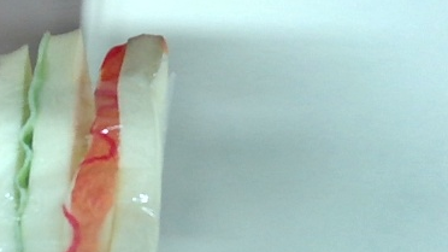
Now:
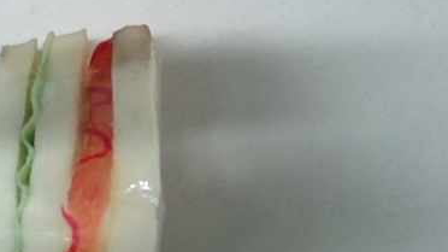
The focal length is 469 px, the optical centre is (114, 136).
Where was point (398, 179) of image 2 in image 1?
[423, 149]
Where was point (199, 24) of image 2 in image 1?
[307, 15]
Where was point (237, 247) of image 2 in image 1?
[298, 185]
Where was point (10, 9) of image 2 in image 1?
out of view
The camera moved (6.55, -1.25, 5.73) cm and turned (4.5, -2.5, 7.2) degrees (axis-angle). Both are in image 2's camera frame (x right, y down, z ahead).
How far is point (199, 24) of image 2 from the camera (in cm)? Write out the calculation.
Same point in image 1: (307, 15)
Lens distortion: small
With the camera's turn undone = (307, 15) rotated by (-4.5, 2.5, -7.2) degrees = (313, 27)
Disparity in x = 313 - 199 = 114 px
Pixels from centre = 313 - 114 = 199 px
Depth = (focal length × move right - pixels from centre × move ahead) / disparity = (469 × 6.55 - 199 × 5.73) / 114 = (3071.95 - 1140.27) / 114 = 1931.68 / 114 = 16.9 cm
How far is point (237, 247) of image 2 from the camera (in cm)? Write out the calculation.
Same point in image 1: (298, 185)
Lens distortion: small
With the camera's turn undone = (298, 185) rotated by (-4.5, 2.5, -7.2) degrees = (331, 198)
Disparity in x = 331 - 237 = 94 px
Pixels from centre = 331 - 114 = 217 px
Depth = (focal length × move right - pixels from centre × move ahead) / disparity = (469 × 6.55 - 217 × 5.73) / 94 = (3071.95 - 1243.41) / 94 = 1828.54 / 94 = 19.5 cm
